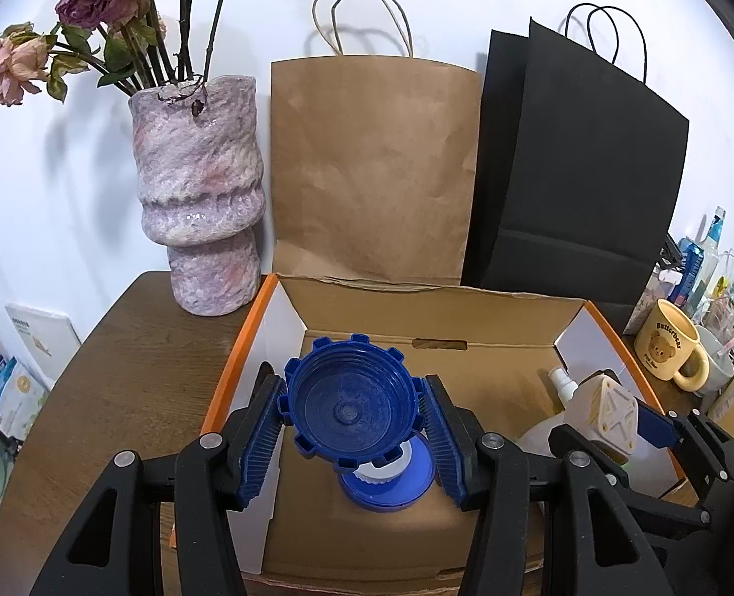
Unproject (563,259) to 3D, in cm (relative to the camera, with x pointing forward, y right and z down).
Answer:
(26.3, 19.7, -3.8)

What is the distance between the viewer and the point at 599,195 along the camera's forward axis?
0.737 feet

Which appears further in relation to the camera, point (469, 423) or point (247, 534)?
point (247, 534)

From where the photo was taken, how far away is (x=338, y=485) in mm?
178

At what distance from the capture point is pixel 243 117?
213 mm

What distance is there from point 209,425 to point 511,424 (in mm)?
229

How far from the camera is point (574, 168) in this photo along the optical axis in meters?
0.21

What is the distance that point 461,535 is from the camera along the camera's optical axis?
152 mm

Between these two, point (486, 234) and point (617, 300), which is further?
point (617, 300)

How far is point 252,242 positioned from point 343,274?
0.340ft

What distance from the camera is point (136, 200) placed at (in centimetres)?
32.4

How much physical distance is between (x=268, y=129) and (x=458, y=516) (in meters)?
0.38

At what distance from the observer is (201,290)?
0.28 m

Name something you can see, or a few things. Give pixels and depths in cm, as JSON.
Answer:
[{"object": "vase", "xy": [203, 193], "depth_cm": 21.7}, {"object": "flat blue lid", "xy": [388, 492], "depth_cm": 16.4}, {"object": "large blue ribbed lid", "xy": [349, 408], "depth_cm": 11.2}, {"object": "open cardboard box", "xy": [434, 303], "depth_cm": 27.4}]

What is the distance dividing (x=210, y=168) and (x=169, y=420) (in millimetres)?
206

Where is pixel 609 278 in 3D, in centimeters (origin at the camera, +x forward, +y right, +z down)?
(27.2, 27.7, -2.3)

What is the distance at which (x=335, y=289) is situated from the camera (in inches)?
10.44

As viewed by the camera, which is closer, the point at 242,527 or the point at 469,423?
the point at 469,423
